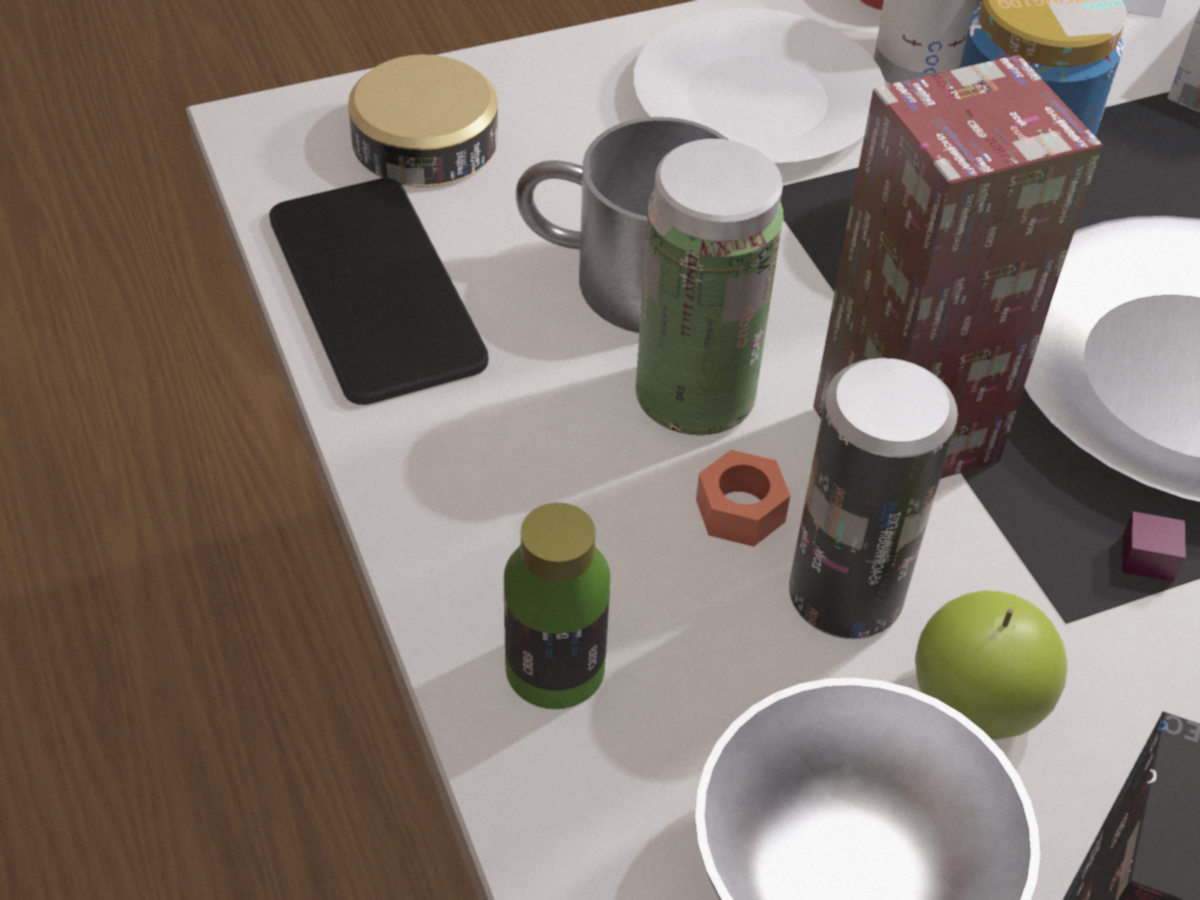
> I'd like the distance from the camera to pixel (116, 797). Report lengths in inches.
58.4 inches
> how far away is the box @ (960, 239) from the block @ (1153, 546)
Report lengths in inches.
7.4 inches
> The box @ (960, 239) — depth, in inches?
27.0 inches
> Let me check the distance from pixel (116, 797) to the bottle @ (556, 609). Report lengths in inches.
37.1 inches
